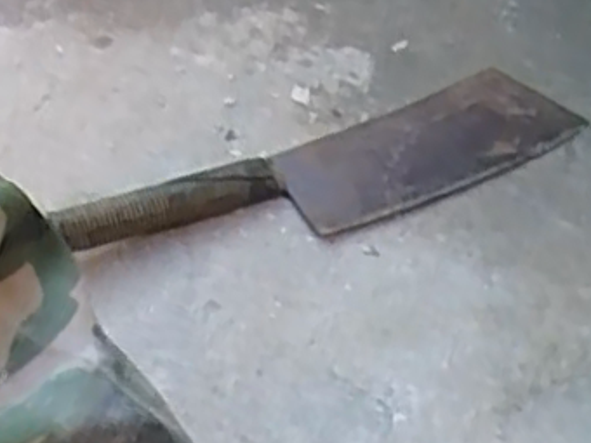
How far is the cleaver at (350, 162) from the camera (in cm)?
73.0
